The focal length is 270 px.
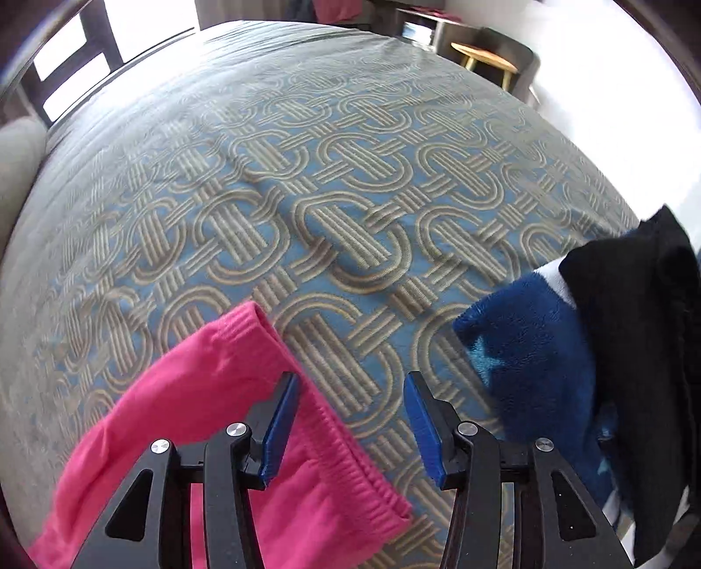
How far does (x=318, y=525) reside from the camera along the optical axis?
0.10 m

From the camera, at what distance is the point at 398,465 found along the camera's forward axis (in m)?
0.13

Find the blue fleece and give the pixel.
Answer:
[526,350]

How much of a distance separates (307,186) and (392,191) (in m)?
0.07

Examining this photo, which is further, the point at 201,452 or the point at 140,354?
the point at 140,354

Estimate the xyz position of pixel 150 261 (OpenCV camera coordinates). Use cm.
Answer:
(-16.3, -3.6, 17.3)

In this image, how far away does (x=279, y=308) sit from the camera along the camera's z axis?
0.530 ft

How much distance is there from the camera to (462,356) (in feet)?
0.50

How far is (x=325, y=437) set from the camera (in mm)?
120

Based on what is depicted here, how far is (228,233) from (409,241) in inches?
5.13

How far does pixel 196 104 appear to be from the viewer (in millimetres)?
256

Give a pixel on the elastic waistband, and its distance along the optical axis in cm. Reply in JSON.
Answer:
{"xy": [342, 442], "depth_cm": 12.0}

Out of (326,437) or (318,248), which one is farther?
(318,248)

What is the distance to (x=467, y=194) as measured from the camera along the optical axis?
195 mm

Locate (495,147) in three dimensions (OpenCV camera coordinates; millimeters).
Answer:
(155, -172, 225)

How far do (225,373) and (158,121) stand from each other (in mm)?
400

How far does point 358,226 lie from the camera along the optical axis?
0.18 m

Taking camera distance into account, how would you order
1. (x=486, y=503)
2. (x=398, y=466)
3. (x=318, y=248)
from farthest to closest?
(x=318, y=248), (x=398, y=466), (x=486, y=503)

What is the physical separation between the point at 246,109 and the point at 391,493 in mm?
377
